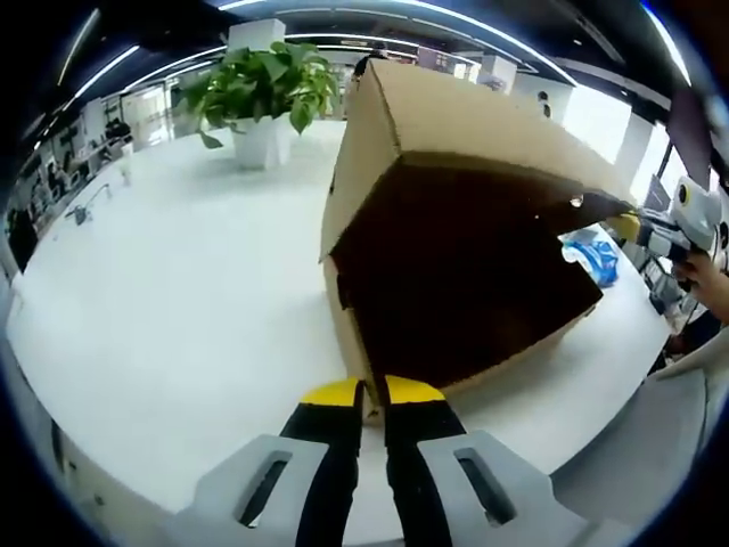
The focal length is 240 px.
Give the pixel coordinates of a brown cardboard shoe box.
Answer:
(455, 251)

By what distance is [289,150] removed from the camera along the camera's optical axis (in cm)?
56.8

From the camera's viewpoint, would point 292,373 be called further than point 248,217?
No

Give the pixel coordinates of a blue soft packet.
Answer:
(587, 253)

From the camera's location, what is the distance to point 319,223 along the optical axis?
1.130 ft

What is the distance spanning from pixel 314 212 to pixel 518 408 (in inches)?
14.93

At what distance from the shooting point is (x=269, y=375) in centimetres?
18.5

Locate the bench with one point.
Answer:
(171,295)

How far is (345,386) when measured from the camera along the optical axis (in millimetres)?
99

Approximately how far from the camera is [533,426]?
0.17 m

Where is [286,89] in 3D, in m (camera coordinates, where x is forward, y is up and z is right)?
(0.343, 0.350, -0.167)

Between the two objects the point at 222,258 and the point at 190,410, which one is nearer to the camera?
the point at 190,410

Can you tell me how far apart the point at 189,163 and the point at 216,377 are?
663mm

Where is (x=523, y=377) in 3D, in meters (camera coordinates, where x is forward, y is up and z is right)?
(0.206, -0.116, 0.164)

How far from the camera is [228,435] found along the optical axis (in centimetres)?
13.7

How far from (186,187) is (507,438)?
2.289ft

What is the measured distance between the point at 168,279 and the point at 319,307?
217 millimetres

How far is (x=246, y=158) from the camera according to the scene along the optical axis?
449 millimetres

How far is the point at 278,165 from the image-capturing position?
0.49 meters

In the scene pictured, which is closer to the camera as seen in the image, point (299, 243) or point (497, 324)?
point (497, 324)
